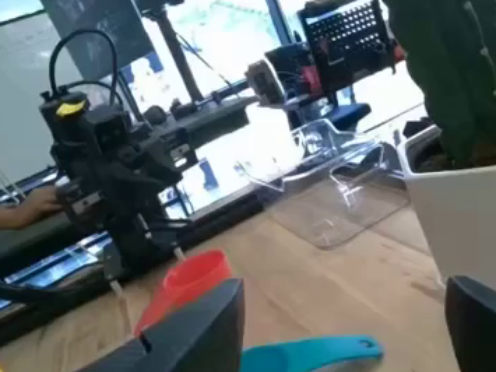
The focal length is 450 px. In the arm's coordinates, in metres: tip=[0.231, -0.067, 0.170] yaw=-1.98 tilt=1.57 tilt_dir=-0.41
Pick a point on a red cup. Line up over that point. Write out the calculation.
Red cup: pixel (194, 277)
Where the gripper would land: below the image
Error right in the image ≈ -0.198 m
Error up in the image ≈ 0.372 m
Image right, in the arm's axes = (cos(yaw), sin(yaw)) = (cos(-1.98), sin(-1.98)) = (-0.398, -0.917)
Image up, in the arm's axes = (-sin(yaw), cos(yaw)) = (0.917, -0.398)
Move = error right × image right + error up × image up = -0.198 × (-0.398, -0.917) + 0.372 × (0.917, -0.398) = (0.420, 0.034) m
Goal = tip + move = (0.231, -0.067) + (0.420, 0.034) = (0.651, -0.033) m
Distance to move = √(0.420² + 0.034²) = 0.421 m
Lined up before moving (within 0.02 m)? 0.421 ≥ 0.02, so no
